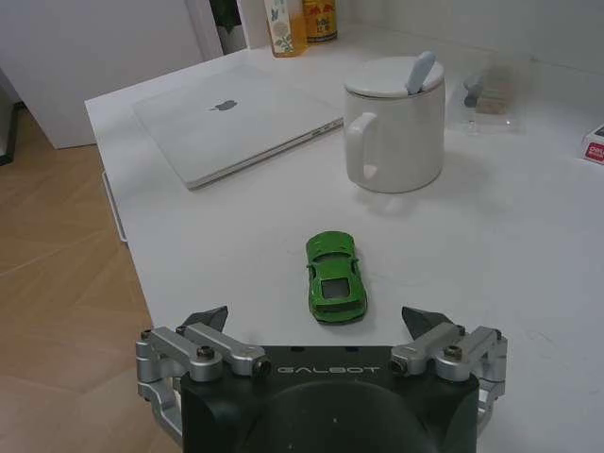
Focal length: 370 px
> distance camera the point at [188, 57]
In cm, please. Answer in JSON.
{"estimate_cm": 197.6}
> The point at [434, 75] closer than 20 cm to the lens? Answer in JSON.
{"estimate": false}
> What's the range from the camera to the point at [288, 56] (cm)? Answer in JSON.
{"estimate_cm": 66.2}
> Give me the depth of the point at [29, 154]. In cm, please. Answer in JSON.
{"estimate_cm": 237.0}
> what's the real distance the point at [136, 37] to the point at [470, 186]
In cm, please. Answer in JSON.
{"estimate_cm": 208.6}
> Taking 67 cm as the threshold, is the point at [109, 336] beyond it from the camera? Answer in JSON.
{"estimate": true}
